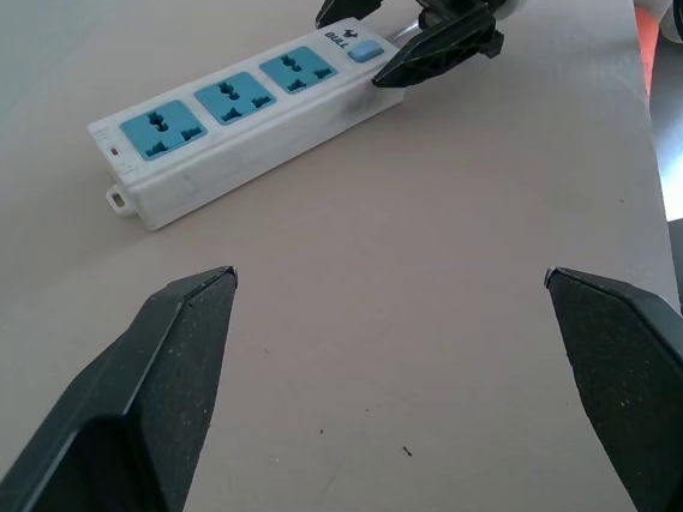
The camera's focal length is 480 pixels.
Q1. So how far away from us is pixel (x=322, y=350) in this picture? Use centimetres.
A1. In this image, the depth of pixel (x=322, y=350) is roughly 21.0 cm.

Q2. Between pixel (x=267, y=467) and pixel (x=597, y=366), which is nearer the lens?
A2. Comparing pixel (x=597, y=366) with pixel (x=267, y=467), the nearer to the camera is pixel (x=597, y=366).

Q3. Check whether the distance from the camera to pixel (x=52, y=64) is below 70 cm.
A3. yep

Q4. What distance separates pixel (x=79, y=26) from the camera? Use centimetres.
A4. From where the picture was taken, pixel (x=79, y=26) is about 35.5 cm away.

Q5. Camera-to-pixel (x=465, y=98) range? Use centimetres.
A5. Seen from the camera, pixel (x=465, y=98) lies at a depth of 30.5 cm.

Q6. Estimate how far from the lens pixel (x=460, y=56) is. Use centimetres.
A6. From where the picture was taken, pixel (x=460, y=56) is about 27.3 cm away.

